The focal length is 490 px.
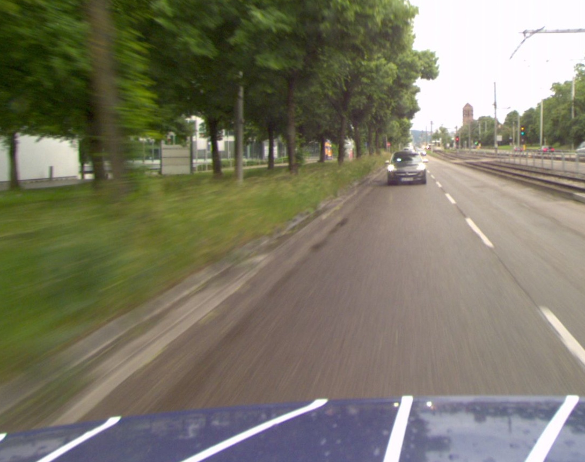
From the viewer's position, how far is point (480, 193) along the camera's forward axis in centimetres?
1532

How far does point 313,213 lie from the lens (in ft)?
38.5

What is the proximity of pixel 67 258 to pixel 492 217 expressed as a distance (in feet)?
27.9

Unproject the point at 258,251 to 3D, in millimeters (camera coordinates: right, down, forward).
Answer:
(-396, 283, 7887)

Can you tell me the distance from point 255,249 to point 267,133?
3545cm

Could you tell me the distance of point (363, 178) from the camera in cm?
2355

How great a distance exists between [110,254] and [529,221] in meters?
7.92

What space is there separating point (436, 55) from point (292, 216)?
1798cm

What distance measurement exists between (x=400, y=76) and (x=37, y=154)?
33.2 m

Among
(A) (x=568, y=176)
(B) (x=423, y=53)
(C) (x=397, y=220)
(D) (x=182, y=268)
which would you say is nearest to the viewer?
(D) (x=182, y=268)

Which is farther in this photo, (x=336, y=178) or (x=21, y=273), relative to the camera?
(x=336, y=178)

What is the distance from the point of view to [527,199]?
13208 millimetres

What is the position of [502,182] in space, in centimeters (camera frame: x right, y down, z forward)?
(892, -191, 1928)

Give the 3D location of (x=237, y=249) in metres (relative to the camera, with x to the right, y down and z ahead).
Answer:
(-0.67, 0.23, 7.44)

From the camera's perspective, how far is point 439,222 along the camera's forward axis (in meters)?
10.4

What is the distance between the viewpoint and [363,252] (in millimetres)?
8061

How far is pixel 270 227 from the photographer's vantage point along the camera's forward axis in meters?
8.87

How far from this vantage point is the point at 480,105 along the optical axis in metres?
67.8

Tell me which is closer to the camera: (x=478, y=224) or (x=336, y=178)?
(x=478, y=224)

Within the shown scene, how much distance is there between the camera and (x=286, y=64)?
1358 cm

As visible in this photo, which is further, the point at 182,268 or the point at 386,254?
the point at 386,254

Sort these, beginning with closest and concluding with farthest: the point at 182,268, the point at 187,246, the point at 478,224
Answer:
the point at 182,268, the point at 187,246, the point at 478,224

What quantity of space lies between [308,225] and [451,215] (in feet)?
10.9
